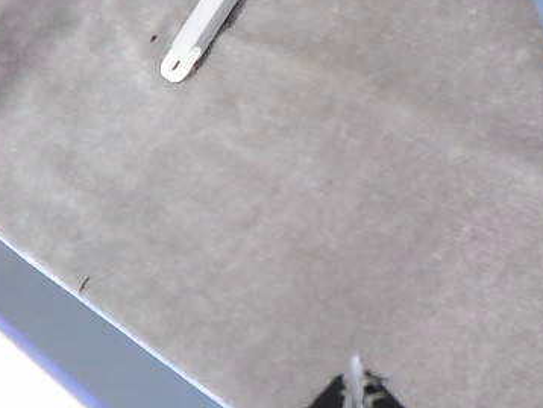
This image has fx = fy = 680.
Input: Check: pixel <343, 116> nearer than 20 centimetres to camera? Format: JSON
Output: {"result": false}
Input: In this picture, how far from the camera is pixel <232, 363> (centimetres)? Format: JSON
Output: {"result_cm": 33.3}
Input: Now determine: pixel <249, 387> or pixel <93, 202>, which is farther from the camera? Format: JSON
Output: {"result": "pixel <93, 202>"}
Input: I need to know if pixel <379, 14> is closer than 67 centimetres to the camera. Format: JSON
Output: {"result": true}
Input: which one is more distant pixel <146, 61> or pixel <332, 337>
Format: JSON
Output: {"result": "pixel <146, 61>"}
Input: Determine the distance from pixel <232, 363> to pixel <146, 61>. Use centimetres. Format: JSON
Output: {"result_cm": 20.4}
